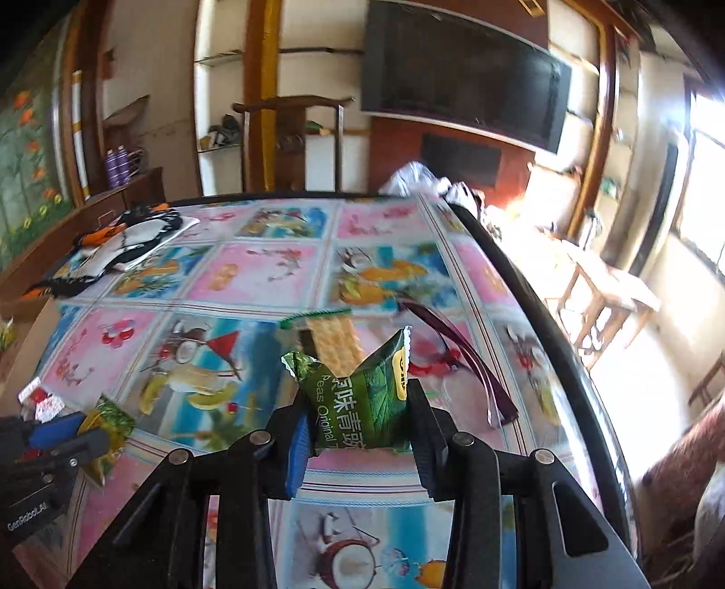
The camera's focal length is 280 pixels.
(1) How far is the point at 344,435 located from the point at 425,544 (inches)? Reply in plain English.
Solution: Straight line: 4 inches.
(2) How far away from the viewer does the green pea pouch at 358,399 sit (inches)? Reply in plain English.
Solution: Approximately 4 inches.
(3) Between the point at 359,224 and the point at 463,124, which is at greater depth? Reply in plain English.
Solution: the point at 463,124
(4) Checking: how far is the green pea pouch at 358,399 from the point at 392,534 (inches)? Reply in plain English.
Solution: Looks like 4 inches.
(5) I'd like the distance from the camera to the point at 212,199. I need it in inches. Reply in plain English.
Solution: The depth is 19 inches.
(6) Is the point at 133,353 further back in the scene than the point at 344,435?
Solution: yes
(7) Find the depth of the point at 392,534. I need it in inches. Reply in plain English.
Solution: 4 inches, roughly.
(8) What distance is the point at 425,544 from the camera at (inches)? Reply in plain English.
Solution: It's about 4 inches away.
